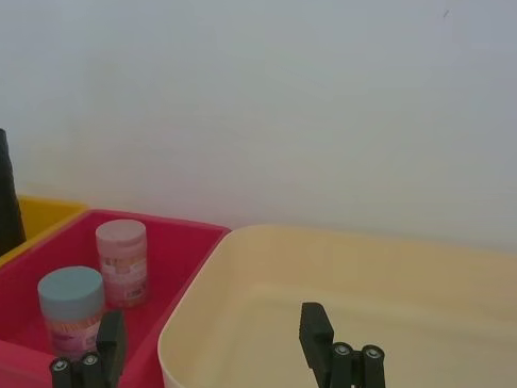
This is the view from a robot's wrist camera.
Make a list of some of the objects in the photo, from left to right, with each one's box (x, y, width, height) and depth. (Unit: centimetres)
jar with blue lid: [37, 266, 68, 94]; 30.1 cm
jar with pink lid: [96, 220, 52, 87]; 39.3 cm

